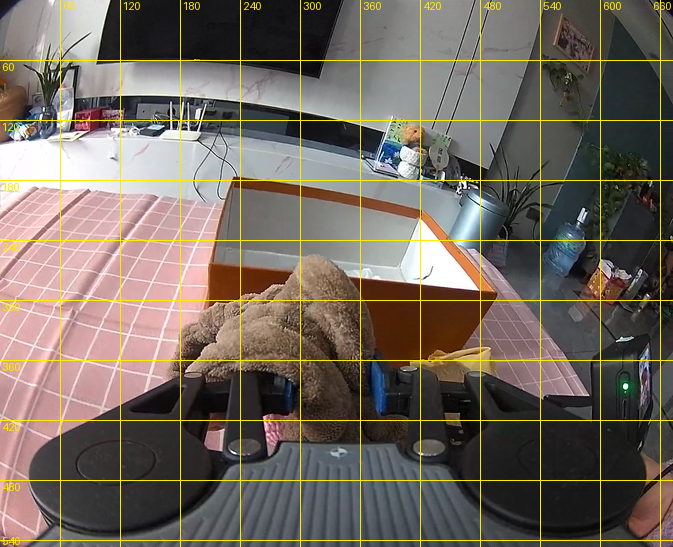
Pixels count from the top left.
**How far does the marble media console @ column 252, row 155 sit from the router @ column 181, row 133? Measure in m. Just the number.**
0.40

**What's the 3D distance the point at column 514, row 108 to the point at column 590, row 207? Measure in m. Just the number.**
1.22

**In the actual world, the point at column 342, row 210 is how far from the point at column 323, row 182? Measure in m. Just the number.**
1.07

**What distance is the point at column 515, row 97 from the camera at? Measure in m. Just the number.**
1.48

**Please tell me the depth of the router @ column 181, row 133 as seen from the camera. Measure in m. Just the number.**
1.27

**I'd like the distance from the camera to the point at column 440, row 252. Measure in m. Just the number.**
0.43

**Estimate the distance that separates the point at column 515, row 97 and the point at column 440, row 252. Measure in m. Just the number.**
1.80

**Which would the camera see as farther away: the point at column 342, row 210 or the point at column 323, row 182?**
point at column 323, row 182

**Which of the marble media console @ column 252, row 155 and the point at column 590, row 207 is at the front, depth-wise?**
marble media console @ column 252, row 155

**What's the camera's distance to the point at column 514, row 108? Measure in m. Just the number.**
1.54

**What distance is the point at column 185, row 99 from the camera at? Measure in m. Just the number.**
1.28

